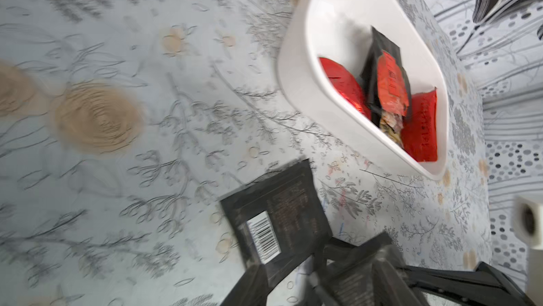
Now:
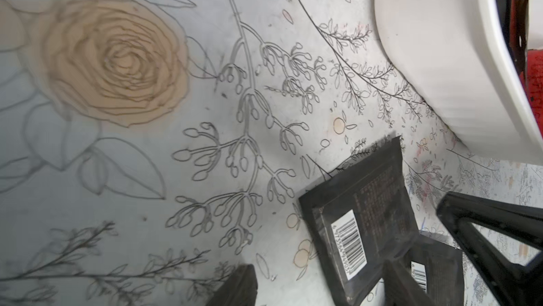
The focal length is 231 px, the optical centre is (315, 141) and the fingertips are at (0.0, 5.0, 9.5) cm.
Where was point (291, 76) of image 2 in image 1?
[214, 121]
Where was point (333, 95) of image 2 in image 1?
[248, 132]
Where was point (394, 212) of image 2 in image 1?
[306, 216]
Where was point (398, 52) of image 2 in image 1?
[295, 101]
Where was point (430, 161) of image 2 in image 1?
[343, 178]
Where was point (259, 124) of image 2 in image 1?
[190, 151]
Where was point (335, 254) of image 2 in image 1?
[252, 244]
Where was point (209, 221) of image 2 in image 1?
[150, 213]
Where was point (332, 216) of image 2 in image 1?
[248, 215]
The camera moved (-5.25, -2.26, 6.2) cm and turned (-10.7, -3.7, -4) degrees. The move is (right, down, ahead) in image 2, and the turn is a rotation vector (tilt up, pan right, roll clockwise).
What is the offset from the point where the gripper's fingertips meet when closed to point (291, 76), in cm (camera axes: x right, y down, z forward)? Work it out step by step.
Same point in image 1: (214, 121)
Lens distortion: small
Corrected for the turn = (214, 121) rotated by (10.7, 3.7, 4) degrees = (231, 71)
Disparity in x = 231 - 291 = -60 px
Pixels from centre = 231 - 315 = -84 px
Depth = (focal length · move right - pixels from centre · move ahead) / disparity = (231 · (-5.25) - (-84) · 6.2) / (-60) = (-1212.75 - (-520.8)) / (-60) = -691.95 / (-60) = 11.5 cm
Right of the camera = (x - centre x) · depth / focal length = (291 - 315) · 11.5 / 231 = -1.2 cm
Down from the camera = (y - centre y) · depth / focal length = (76 - 141) · 11.5 / 231 = -3.2 cm
Offset = (right, down, depth) - fingertips = (-1.2, -3.2, 11.5) - (0.0, 5.0, 9.5) = (-1.2, -8.2, 2.0) cm
Between the fingers? no
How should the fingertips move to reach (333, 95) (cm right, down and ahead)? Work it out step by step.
Same point in image 1: (248, 132)
Lens distortion: small
Corrected for the turn = (248, 132) rotated by (10.7, 3.7, 4) degrees = (265, 84)
Disparity in x = 265 - 333 = -68 px
Pixels from centre = 265 - 315 = -50 px
Depth = (focal length · move right - pixels from centre · move ahead) / disparity = (231 · (-5.25) - (-50) · 6.2) / (-68) = (-1212.75 - (-310)) / (-68) = -902.75 / (-68) = 13.3 cm
Right of the camera = (x - centre x) · depth / focal length = (333 - 315) · 13.3 / 231 = 1.0 cm
Down from the camera = (y - centre y) · depth / focal length = (95 - 141) · 13.3 / 231 = -2.6 cm
Offset = (right, down, depth) - fingertips = (1.0, -2.6, 13.3) - (0.0, 5.0, 9.5) = (1.0, -7.6, 3.8) cm
Between the fingers? no
